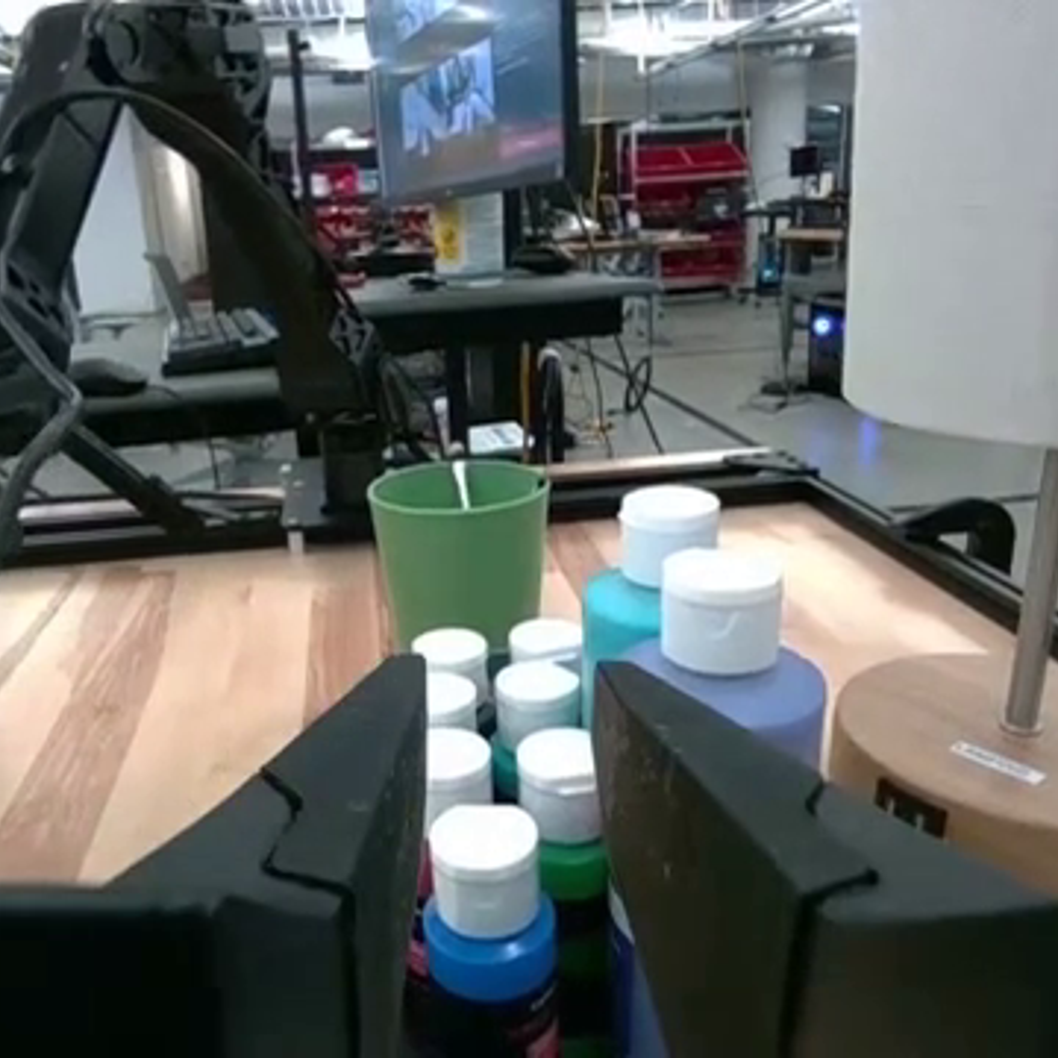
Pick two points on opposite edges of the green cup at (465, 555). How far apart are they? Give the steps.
True span ≈ 7.5 cm
Opposite edges: (380, 555), (542, 555)
Span in pixels = 542 - 380 = 162 px
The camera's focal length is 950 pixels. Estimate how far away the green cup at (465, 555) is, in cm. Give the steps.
Distance = focal length * true span / span in pixels = 950 * 7.5 / 162 = 44.0 cm
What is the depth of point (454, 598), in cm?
43.7
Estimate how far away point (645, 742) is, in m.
0.09
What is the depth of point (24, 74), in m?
0.43
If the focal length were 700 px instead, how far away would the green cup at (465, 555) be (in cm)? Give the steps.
Distance = focal length * true span / span in pixels = 700 * 7.5 / 162 = 32.4 cm
